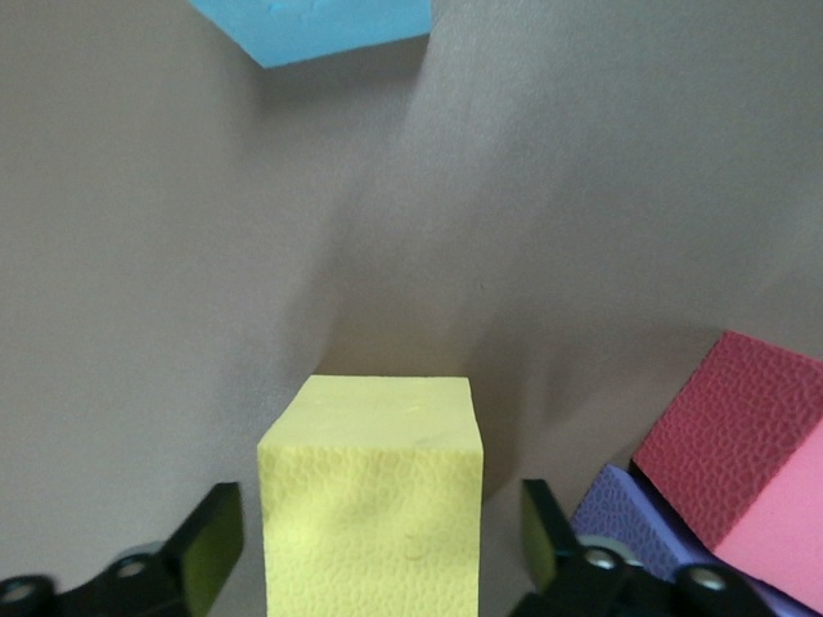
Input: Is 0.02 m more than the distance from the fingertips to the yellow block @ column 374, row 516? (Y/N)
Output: N
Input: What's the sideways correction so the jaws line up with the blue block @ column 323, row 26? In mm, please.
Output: left by 16
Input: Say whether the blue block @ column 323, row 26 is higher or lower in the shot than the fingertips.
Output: higher
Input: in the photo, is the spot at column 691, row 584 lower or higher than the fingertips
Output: lower
